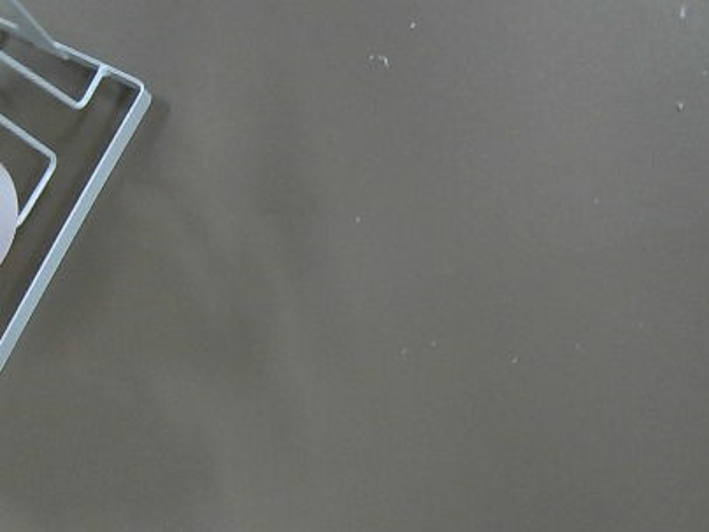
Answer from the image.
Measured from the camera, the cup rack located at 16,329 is 41 cm away.
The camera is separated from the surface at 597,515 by 38 cm.
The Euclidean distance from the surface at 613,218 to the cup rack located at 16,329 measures 30 cm.
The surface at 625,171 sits 41 cm from the camera.
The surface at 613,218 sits 41 cm from the camera.
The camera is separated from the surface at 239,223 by 42 cm.
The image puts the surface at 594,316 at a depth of 40 cm.
